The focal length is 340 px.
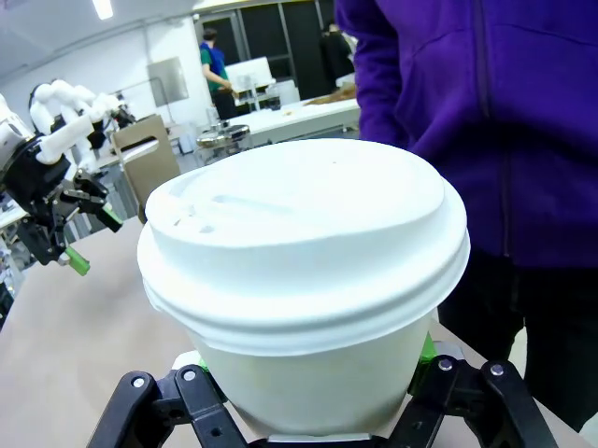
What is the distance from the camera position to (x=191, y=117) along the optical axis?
5758 millimetres

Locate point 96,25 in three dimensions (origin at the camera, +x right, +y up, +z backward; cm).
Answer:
(-317.8, 323.0, -394.8)

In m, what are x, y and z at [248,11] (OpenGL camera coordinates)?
(-0.933, 4.002, -5.254)

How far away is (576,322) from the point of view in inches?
11.17

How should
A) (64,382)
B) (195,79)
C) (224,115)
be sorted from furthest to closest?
(195,79) → (224,115) → (64,382)

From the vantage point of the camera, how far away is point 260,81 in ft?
15.203

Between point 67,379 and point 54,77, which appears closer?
point 67,379

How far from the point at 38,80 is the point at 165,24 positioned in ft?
8.265

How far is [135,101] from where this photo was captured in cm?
522.7

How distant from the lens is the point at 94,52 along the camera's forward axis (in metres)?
4.575

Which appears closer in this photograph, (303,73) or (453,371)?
(453,371)

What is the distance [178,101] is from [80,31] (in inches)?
89.23

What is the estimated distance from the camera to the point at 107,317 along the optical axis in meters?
0.423

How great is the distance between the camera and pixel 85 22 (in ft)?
11.878

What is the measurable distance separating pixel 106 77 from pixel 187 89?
1.514 metres

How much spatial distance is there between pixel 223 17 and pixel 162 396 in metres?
6.545

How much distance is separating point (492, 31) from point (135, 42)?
251.28 inches

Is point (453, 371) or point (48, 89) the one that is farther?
point (48, 89)

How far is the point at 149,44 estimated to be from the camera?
4.962 metres

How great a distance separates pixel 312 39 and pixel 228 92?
2.950 metres

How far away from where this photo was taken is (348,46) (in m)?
4.076

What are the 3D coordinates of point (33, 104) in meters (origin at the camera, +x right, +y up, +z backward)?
(-1.514, 0.725, -1.407)

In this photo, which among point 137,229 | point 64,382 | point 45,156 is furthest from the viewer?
point 137,229
